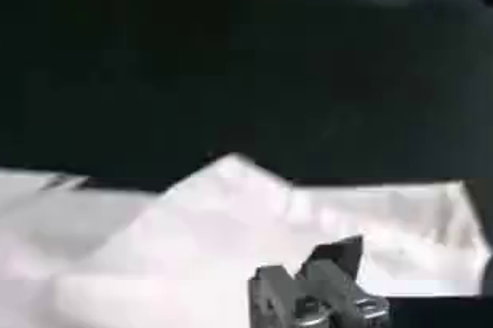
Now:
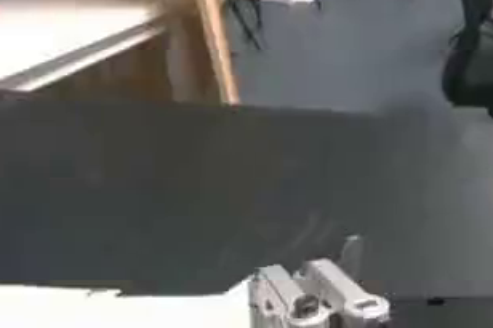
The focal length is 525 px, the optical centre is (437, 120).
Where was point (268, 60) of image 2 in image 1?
out of view
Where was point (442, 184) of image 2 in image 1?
[466, 92]
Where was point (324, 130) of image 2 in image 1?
[350, 21]
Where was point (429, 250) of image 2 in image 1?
[446, 159]
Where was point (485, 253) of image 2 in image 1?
out of view
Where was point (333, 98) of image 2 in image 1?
out of view
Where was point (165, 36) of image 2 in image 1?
out of view
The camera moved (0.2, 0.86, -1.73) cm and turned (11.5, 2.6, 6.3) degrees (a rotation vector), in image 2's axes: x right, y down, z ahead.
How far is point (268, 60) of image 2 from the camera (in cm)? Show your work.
Same point in image 1: out of view, so can't triangulate
Depth by eye ≈ 317.0 cm
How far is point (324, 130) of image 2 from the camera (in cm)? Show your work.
Same point in image 1: (350, 21)
Lens distortion: small
With the camera's turn undone = (350, 21) rotated by (-11.5, -2.6, -6.3) degrees = (322, 138)
Disparity in y = 138 − 130 = 8 px, too small to triangulate
Depth by eye ≈ 56.9 cm
